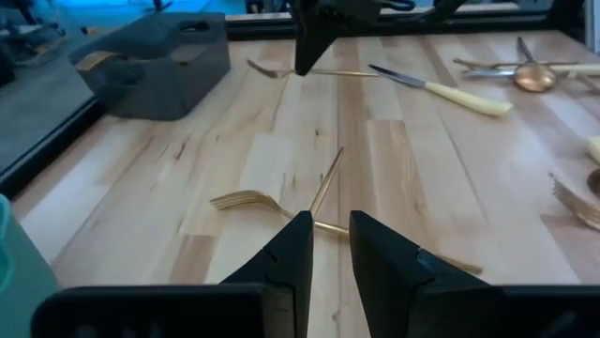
Between the spot at pixel (557,238) and the spot at pixel (535,38), the object deeper in the scene is the spot at pixel (535,38).
From the viewpoint of this photo, the spot at pixel (215,222) is 0.263 metres away.
The straight-line distance between the spot at pixel (215,222) and the spot at pixel (534,38) is 0.610 metres.
Measured point to point, the spot at pixel (296,81) and the spot at pixel (155,257) are 0.317 metres apart.
Between the spot at pixel (155,257) and the spot at pixel (296,81), the object deeper in the scene is the spot at pixel (296,81).
